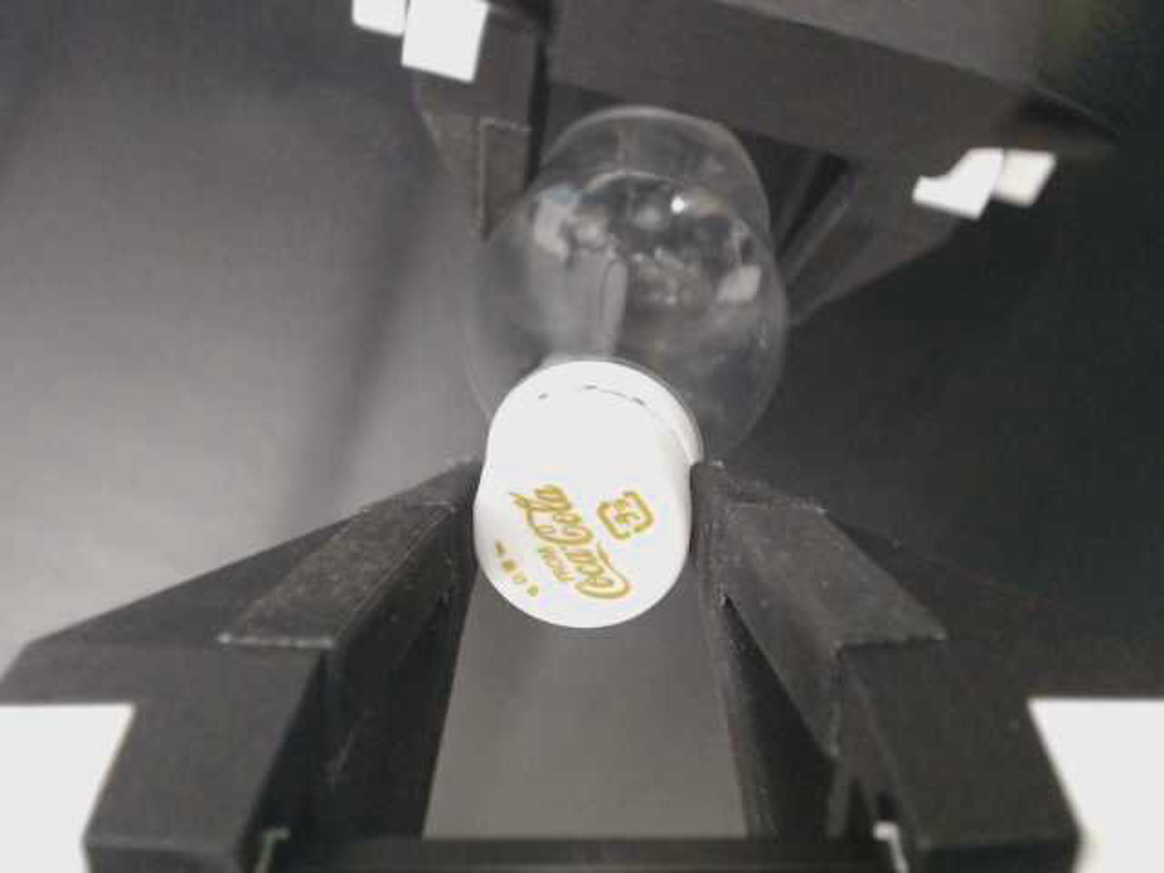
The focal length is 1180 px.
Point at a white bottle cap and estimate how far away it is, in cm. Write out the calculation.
Pixel: (586, 511)
Opposite edges: (568, 627), (603, 358)
Size in the image = sqrt((603 - 568)^2 + (627 - 358)^2) = 271 px
Physical size ≈ 3.9 cm
Depth = focal length * physical size / size in the image = 1180 * 3.9 / 271 = 17.0 cm
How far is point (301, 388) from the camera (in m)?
0.38
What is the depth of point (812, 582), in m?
0.10
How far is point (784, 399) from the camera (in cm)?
36.2
